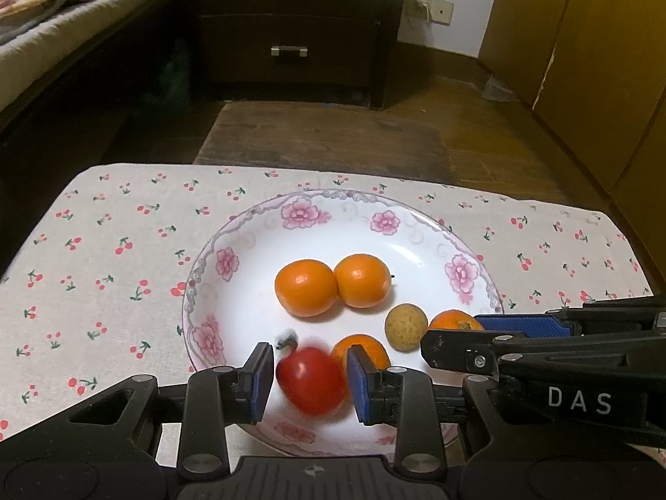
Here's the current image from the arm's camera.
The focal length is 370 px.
**Question:** Is the red tomato at [310, 378]'s width bigger than 1.4 centimetres? Answer yes or no.
**Answer:** Yes

**Question:** which one is more distant the white flowered plate at [230, 308] or the dark drawer chest at [294, 11]
**Answer:** The dark drawer chest

